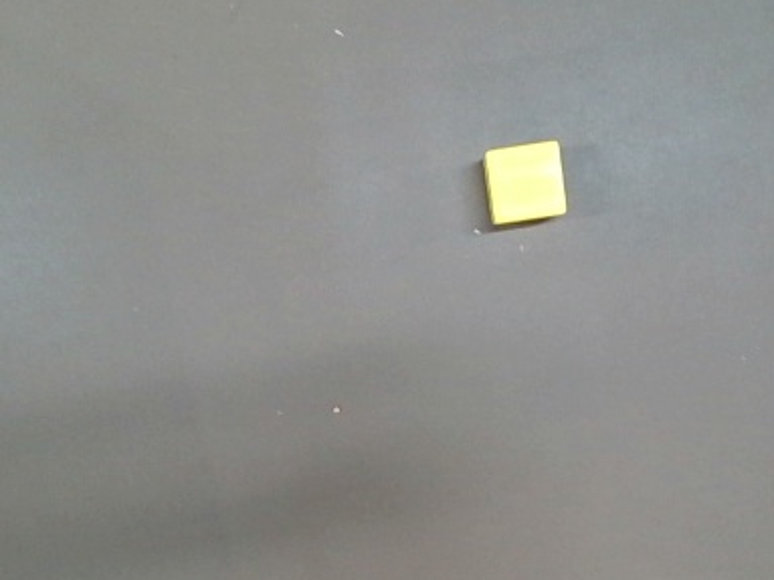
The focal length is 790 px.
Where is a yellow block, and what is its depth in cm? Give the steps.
Position in the image: (522, 174)
Edges: (487, 188), (563, 177)
Apparent span = sqrt((563 - 487)**2 + (188 - 177)**2) = 77 px
Physical span ~ 5.2 cm
Distance from the camera = focal length * physical span / apparent span = 790 * 5.2 / 77 = 53.4 cm
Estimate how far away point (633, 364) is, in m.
0.60
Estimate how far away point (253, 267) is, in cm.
58.9
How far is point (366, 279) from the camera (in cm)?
59.0
